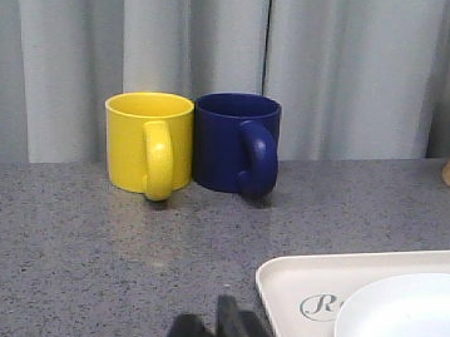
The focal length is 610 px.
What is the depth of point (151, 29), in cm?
62.9
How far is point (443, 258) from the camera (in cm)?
51.0
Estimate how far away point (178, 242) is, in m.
0.529
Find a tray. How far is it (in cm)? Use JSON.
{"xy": [302, 288], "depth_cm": 47.1}
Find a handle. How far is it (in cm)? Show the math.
Position in the image: (257, 179)
Edges: (256, 197), (260, 123)
Apparent size = sqrt((260 - 256)^2 + (197 - 123)^2) = 74 px
Physical size ≈ 7.2 cm
Depth = focal length * physical size / apparent size = 610 * 7.2 / 74 = 59.4 cm
